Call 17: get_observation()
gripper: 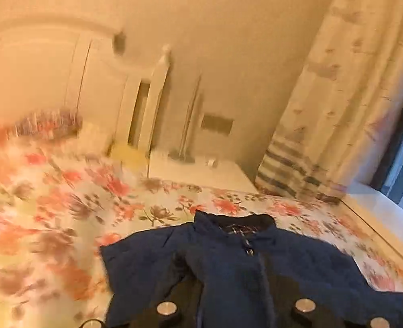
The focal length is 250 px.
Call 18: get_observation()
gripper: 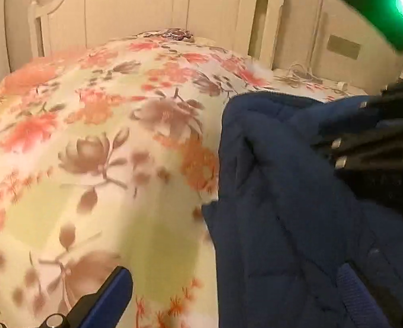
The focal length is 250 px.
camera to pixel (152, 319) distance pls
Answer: approximately 12.4 cm
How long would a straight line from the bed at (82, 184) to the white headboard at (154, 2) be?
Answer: approximately 118.4 cm
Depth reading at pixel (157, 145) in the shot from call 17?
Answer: approximately 137.1 cm
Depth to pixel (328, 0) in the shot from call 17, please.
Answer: approximately 112.3 cm
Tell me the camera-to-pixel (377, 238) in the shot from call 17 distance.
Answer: approximately 64.1 cm
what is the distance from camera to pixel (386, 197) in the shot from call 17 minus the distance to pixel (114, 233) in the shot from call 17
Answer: approximately 52.1 cm
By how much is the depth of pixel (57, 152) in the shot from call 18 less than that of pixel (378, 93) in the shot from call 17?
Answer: 47.7 cm
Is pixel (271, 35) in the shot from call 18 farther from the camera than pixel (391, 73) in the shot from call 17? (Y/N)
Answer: Y
